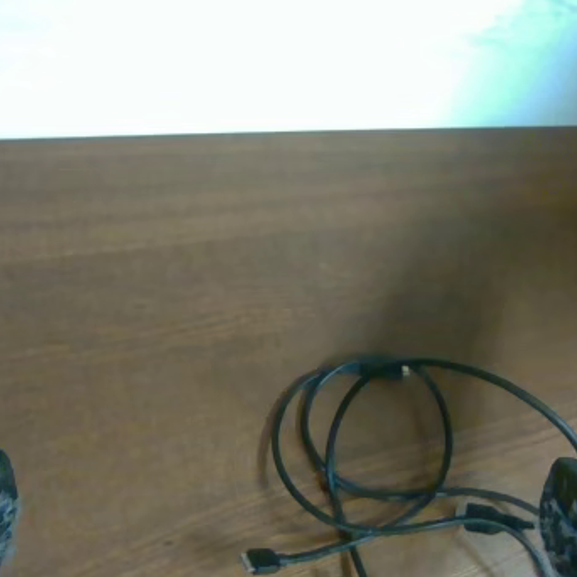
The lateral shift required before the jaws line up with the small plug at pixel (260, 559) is 1.9 centimeters to the left.
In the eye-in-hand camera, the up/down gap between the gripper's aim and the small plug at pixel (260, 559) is 25.4 centimeters down.
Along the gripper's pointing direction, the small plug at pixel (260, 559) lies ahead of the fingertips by 18.0 centimeters.
